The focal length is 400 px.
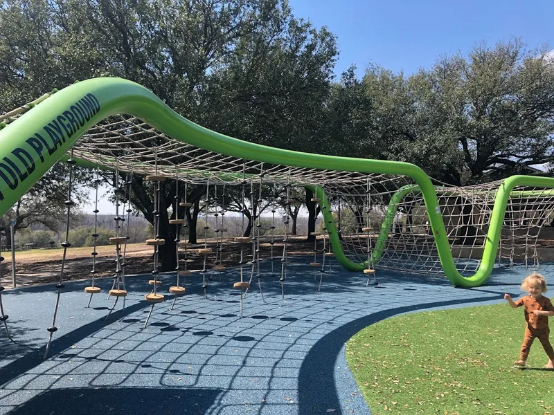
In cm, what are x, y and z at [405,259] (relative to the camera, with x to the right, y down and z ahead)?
(548, 220, 1700)

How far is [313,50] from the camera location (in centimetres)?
1329

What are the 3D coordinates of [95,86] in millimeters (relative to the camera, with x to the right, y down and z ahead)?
(-1413, -948, 3111)

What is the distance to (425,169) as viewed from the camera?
17109 millimetres

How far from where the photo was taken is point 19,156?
2.10 m

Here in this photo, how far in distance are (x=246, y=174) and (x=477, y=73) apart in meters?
14.1

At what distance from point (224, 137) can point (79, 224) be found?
30196 millimetres

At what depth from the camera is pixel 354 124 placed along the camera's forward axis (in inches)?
587

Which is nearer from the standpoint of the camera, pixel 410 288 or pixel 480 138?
pixel 410 288

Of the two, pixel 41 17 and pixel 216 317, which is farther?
pixel 41 17

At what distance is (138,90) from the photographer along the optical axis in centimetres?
364

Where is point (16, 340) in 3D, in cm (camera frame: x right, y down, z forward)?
(-348, 178, 532)

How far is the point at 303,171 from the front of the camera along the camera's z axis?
7832mm

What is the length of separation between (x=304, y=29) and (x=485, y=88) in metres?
8.28

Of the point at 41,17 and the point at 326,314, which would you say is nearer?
the point at 326,314

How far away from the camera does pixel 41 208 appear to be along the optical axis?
20.5m

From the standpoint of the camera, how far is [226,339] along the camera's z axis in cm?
541

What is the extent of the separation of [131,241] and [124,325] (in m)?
26.2

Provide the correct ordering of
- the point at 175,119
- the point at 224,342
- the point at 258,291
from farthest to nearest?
1. the point at 258,291
2. the point at 224,342
3. the point at 175,119

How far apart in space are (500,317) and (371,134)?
433 inches

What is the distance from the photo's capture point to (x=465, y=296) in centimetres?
852

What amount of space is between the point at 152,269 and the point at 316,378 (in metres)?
9.73

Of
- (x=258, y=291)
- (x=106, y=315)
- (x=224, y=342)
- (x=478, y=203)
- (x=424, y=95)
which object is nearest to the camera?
(x=224, y=342)
